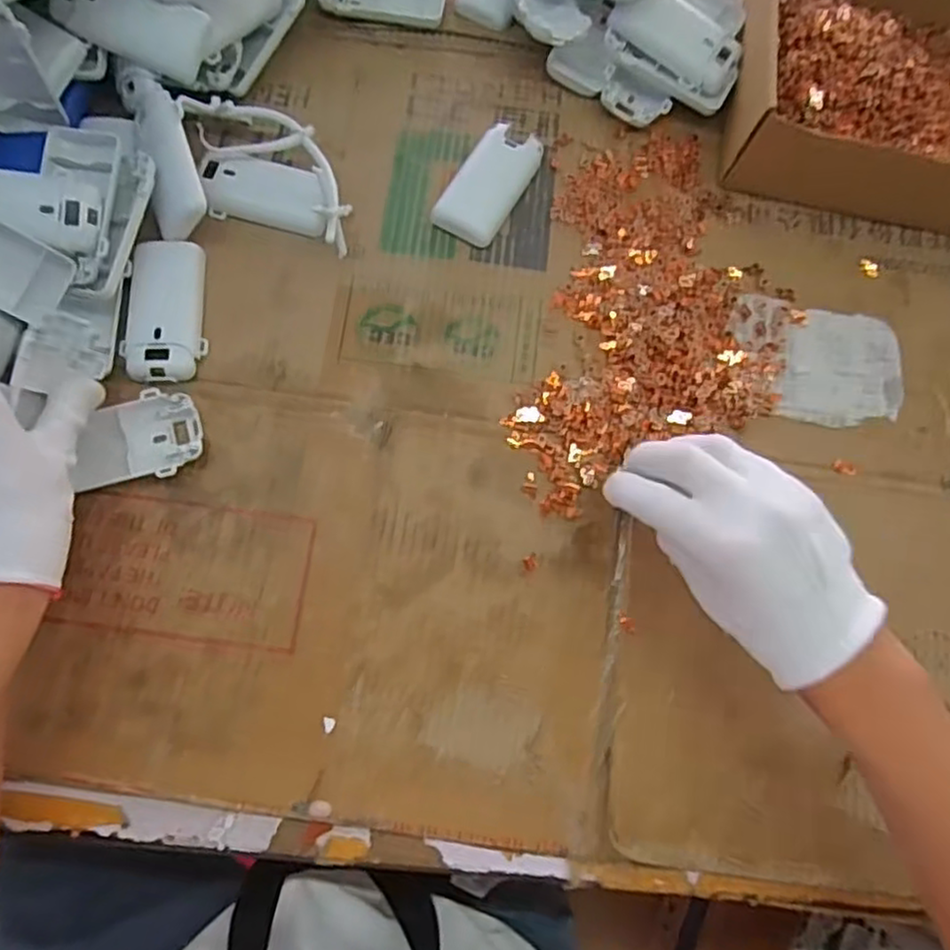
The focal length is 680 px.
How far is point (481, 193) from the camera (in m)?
0.459
